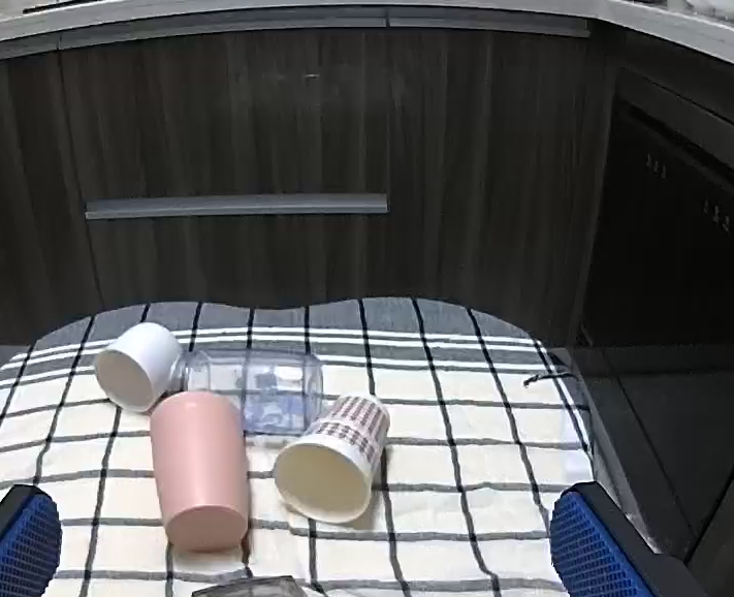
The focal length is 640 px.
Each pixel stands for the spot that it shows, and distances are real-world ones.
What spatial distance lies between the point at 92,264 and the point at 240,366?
2.799ft

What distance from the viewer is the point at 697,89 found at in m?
0.748

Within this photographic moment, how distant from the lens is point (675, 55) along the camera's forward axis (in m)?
0.795

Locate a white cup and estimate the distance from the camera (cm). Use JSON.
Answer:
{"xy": [138, 367], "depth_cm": 53.5}

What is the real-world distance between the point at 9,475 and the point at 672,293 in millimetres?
883

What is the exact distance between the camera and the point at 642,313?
0.984 meters

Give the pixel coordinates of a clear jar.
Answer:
(260, 384)

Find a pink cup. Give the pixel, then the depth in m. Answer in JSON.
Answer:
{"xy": [198, 467], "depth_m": 0.427}

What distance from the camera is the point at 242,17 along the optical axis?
1.011 m

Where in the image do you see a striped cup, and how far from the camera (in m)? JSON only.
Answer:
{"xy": [334, 457], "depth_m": 0.436}

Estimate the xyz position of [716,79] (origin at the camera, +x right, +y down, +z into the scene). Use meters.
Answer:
(0.456, -0.280, 0.694)

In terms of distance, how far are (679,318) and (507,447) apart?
0.476 metres

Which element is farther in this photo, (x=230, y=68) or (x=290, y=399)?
(x=230, y=68)

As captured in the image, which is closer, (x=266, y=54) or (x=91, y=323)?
(x=91, y=323)

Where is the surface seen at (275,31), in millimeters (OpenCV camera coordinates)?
(-152, -465, 1027)

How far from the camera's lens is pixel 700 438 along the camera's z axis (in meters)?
0.775

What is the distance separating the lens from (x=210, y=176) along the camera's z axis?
1161 mm

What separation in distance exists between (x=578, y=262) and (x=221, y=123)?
75.5 cm

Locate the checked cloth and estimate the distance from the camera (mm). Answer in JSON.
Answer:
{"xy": [451, 596], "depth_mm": 398}

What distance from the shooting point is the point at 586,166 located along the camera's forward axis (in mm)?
1160

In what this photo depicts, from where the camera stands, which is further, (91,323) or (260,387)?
(91,323)

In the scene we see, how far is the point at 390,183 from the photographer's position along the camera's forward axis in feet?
3.868
